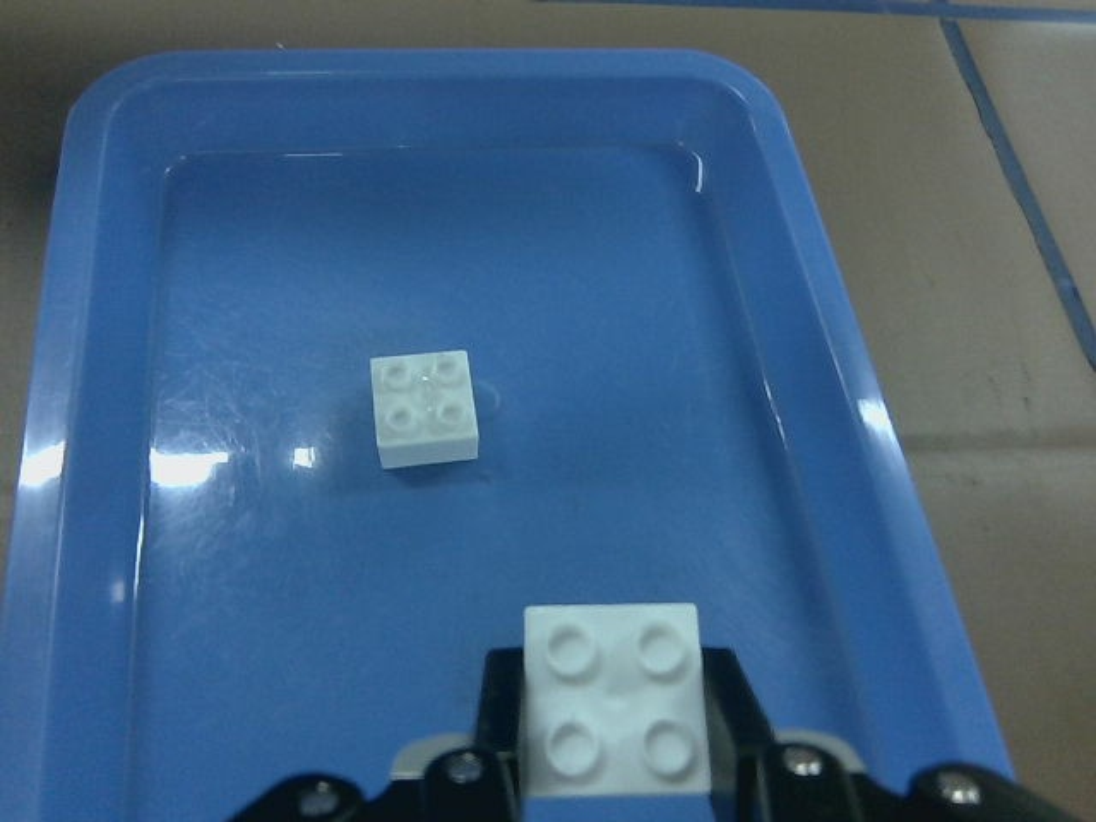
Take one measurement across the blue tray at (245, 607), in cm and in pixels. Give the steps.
Real size ≈ 26.2 cm
Edges: (26, 445), (881, 402)
Size in the image = √((881 - 26)² + (445 - 402)²) = 856 px
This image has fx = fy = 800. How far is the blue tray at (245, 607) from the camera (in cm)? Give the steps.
Distance = focal length · real size / size in the image = 800 · 26.2 / 856 = 24.5 cm
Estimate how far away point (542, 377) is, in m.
0.29
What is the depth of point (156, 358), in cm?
27.4
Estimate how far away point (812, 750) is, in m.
0.11
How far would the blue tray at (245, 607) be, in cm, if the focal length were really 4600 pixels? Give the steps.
Distance = focal length · real size / size in the image = 4600 · 26.2 / 856 = 140.8 cm
